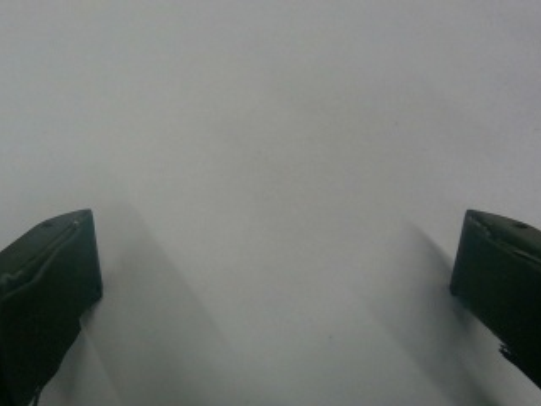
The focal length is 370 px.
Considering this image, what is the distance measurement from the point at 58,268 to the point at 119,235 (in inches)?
1.51

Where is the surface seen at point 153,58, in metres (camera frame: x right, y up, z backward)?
(-0.044, 0.054, -0.134)

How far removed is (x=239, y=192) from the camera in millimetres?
114

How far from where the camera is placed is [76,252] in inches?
2.90

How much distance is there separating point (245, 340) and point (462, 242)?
58 mm

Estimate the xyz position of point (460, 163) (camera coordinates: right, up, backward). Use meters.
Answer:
(0.062, 0.013, -0.124)

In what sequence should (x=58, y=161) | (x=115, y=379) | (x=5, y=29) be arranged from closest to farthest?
1. (x=115, y=379)
2. (x=58, y=161)
3. (x=5, y=29)

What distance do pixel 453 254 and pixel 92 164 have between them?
0.374 feet

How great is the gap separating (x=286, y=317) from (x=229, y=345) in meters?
0.017

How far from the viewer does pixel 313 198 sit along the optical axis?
0.115m

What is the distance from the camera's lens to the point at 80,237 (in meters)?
0.075

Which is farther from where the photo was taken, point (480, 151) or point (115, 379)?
point (480, 151)

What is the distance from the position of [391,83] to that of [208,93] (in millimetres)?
66

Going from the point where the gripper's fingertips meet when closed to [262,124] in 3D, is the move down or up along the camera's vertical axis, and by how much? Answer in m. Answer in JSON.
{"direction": "up", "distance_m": 0.033}

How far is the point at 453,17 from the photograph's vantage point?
15.3cm

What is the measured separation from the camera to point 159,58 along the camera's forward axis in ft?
0.441

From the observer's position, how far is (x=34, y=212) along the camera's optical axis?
0.106m

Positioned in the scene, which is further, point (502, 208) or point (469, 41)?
point (469, 41)

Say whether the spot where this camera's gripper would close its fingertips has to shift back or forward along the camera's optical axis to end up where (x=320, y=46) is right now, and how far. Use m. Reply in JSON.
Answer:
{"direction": "forward", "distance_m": 0.030}

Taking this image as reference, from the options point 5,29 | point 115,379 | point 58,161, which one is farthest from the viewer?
point 5,29

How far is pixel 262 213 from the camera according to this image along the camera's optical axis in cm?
11.2

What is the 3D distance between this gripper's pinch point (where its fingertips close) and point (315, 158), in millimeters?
27

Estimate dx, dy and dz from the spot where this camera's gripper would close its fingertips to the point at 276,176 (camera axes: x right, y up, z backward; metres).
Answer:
(0.001, 0.015, -0.005)

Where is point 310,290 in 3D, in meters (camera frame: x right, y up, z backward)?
(0.011, -0.024, -0.104)

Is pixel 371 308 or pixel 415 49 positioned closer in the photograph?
pixel 371 308

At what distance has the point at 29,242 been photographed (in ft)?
0.217

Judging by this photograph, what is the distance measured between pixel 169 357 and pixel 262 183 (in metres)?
0.057
